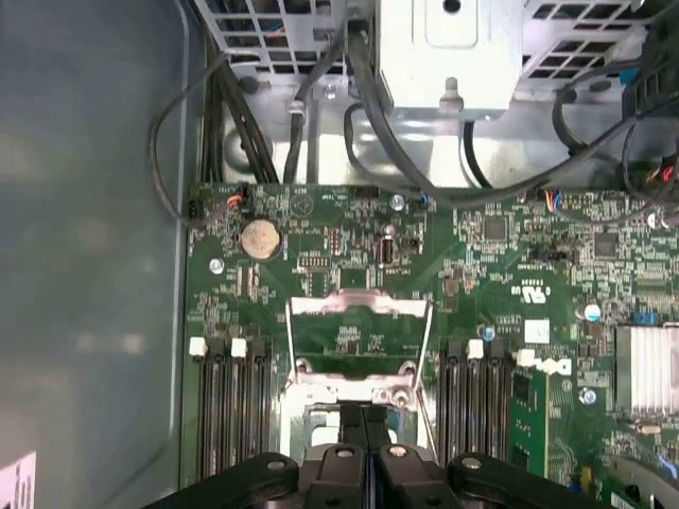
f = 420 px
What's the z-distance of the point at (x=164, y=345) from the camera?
It's 8.1 inches away.
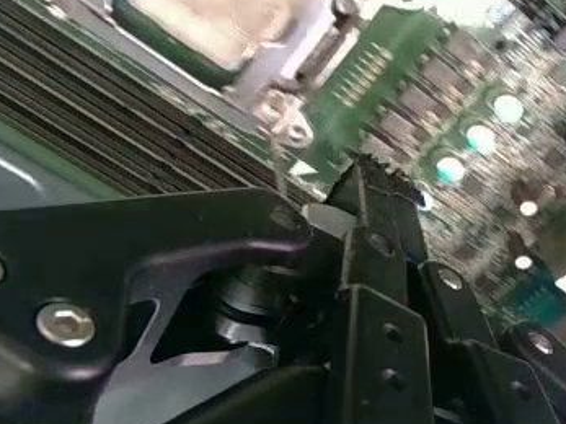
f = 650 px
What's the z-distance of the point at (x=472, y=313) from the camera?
It's 4.4 inches away.
